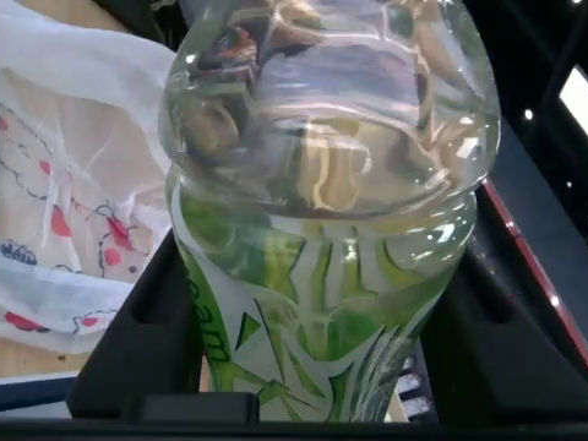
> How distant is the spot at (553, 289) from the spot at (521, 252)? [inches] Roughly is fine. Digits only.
13
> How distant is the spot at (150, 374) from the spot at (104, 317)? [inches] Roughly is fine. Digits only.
10
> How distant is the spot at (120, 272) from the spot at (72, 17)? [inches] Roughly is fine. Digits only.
14
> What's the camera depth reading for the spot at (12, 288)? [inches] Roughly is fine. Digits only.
10
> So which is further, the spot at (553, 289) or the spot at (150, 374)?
spot at (553, 289)
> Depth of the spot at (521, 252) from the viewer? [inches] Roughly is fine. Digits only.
111
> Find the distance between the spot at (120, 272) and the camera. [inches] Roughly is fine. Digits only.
15
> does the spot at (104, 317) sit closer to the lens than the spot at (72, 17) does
Yes
